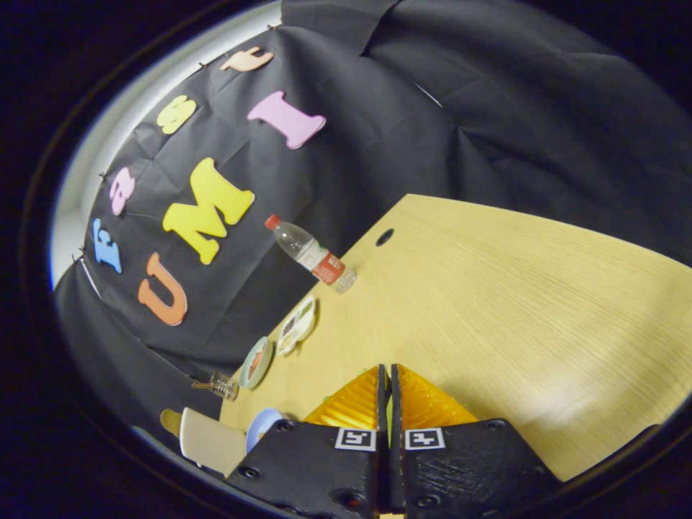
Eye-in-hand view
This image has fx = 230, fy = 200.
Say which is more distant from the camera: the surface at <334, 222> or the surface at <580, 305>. the surface at <334, 222>
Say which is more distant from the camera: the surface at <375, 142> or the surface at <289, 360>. the surface at <375, 142>
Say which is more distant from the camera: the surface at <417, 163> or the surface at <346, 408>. the surface at <417, 163>
